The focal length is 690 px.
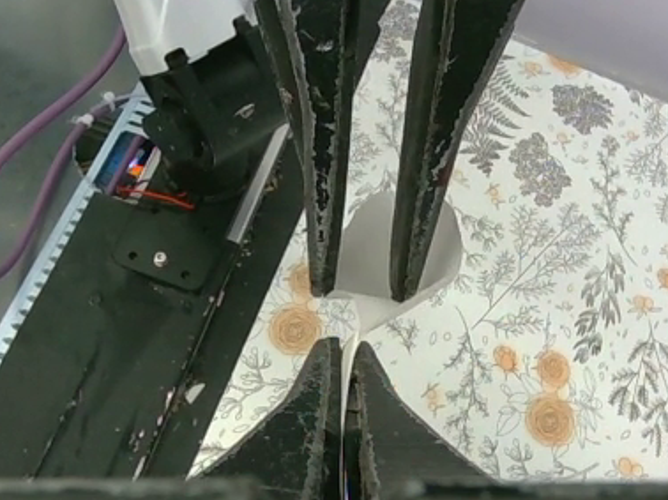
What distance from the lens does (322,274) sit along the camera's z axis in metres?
0.143

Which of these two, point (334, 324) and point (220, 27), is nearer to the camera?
point (220, 27)

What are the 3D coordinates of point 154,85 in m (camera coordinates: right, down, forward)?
(-0.107, -0.098, 0.421)

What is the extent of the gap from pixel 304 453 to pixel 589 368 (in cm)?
49.5

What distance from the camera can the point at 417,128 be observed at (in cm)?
13.4

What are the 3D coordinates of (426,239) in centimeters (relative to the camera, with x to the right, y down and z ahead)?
(1.9, -0.2, 13.8)

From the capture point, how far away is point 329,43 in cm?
12.0

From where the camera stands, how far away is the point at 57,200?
0.521 metres

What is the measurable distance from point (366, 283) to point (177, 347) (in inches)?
14.10

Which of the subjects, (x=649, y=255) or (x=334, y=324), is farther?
(x=649, y=255)

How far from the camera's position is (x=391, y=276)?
0.487 ft

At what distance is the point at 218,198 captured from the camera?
530mm

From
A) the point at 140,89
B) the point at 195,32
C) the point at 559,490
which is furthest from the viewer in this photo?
the point at 140,89

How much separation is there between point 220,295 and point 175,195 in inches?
3.27

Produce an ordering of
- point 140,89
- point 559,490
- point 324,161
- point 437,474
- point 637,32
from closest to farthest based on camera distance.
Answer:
point 559,490
point 437,474
point 324,161
point 140,89
point 637,32

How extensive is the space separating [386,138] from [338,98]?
1.565ft

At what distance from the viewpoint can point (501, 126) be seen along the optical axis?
62.0 cm

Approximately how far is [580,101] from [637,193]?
0.103m

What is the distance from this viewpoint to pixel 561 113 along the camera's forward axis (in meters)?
0.637

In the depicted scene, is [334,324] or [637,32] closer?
[334,324]

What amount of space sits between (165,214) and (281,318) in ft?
0.384

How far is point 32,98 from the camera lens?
55.3 cm

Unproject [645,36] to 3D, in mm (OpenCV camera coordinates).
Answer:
(306, -209, 675)
